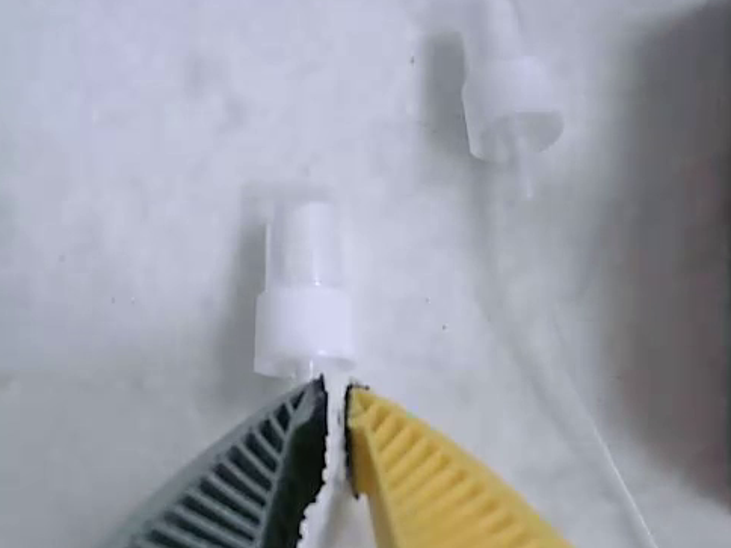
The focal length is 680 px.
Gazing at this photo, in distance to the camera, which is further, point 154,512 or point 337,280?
point 337,280

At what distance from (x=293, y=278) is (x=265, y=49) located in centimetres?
7.2

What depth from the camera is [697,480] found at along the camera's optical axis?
0.159 metres

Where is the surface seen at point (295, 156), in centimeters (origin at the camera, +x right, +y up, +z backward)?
(-1.8, 3.1, -18.0)

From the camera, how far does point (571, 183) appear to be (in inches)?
7.17

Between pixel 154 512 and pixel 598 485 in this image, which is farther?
pixel 598 485

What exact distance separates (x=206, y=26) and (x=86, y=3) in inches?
1.29

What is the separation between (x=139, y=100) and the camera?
0.183 metres

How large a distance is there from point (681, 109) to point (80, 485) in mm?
182

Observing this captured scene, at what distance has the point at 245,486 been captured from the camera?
9.9 centimetres

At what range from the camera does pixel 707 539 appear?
0.507 ft

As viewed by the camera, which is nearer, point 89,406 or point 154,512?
point 154,512

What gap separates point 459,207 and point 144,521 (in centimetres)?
11.5

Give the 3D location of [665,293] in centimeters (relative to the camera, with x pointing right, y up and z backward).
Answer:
(7.7, -0.5, -17.4)

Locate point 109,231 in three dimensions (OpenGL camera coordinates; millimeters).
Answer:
(-63, 10, -171)

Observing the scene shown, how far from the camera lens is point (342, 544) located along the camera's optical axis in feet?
0.483

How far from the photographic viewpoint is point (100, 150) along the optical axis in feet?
0.583

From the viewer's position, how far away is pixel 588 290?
17.3cm

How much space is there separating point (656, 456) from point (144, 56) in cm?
16.6

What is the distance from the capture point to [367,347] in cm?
16.5

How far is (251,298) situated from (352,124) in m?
0.055
